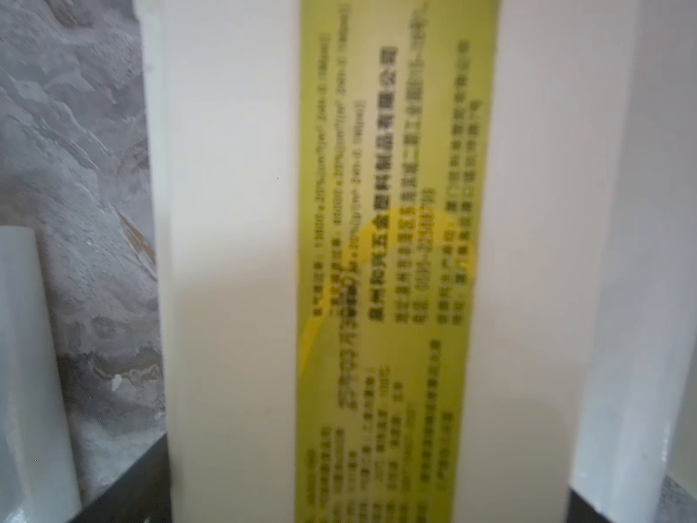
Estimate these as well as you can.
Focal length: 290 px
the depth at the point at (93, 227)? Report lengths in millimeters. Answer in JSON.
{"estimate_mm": 199}
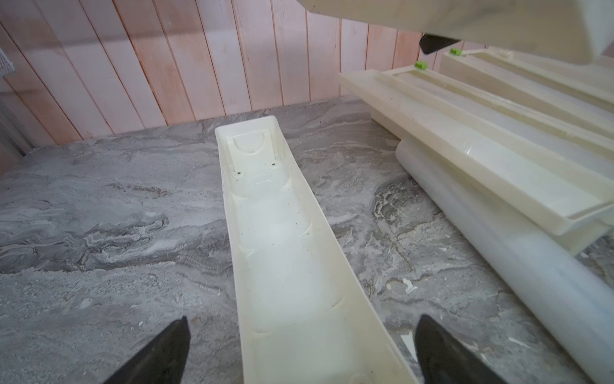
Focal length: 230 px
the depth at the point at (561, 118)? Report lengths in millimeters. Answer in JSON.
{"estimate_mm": 273}
